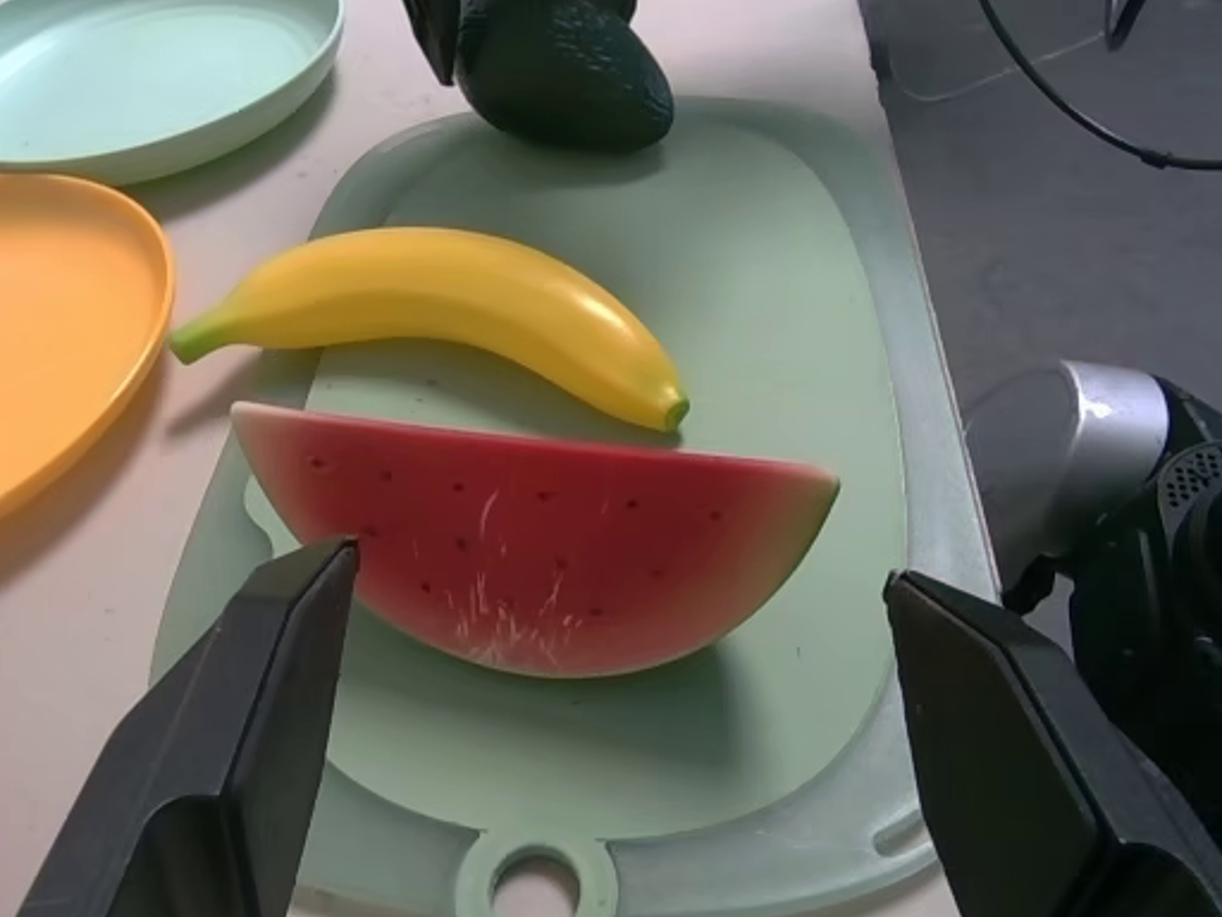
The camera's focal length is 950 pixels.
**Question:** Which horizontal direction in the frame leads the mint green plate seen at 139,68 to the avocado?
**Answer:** right

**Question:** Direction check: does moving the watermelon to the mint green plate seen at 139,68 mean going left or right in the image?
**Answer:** left

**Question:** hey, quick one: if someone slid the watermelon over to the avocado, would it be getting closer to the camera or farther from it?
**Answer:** farther

